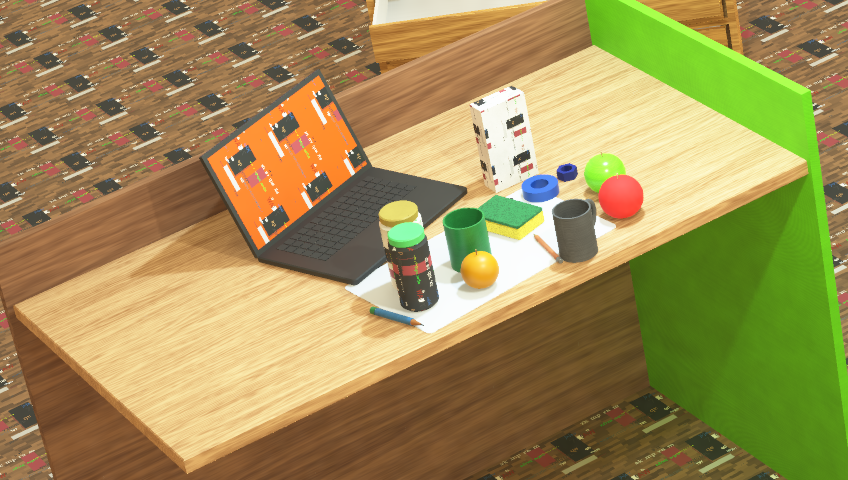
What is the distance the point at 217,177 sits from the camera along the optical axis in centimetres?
525.3

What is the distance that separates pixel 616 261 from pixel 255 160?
0.672m

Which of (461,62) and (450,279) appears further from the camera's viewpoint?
(461,62)

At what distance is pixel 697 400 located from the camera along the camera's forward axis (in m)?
6.010

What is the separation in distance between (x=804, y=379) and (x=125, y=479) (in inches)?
49.56

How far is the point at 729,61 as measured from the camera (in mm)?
5353

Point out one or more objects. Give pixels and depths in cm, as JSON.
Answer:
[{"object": "box", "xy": [504, 139], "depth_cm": 532.0}]

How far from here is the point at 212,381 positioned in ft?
16.355

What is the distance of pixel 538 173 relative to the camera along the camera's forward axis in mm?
5386

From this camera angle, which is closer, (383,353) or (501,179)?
(383,353)

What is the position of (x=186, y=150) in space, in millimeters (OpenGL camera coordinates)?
(-579, 218, -7421)

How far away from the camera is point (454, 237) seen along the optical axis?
510.2cm

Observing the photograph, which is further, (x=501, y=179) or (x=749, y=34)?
(x=749, y=34)

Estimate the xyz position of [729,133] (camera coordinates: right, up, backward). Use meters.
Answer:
(0.541, 0.188, -5.389)

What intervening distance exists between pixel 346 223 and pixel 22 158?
2381mm

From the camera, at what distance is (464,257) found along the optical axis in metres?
5.117

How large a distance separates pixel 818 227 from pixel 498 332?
0.835m

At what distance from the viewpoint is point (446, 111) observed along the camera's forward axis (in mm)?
5653
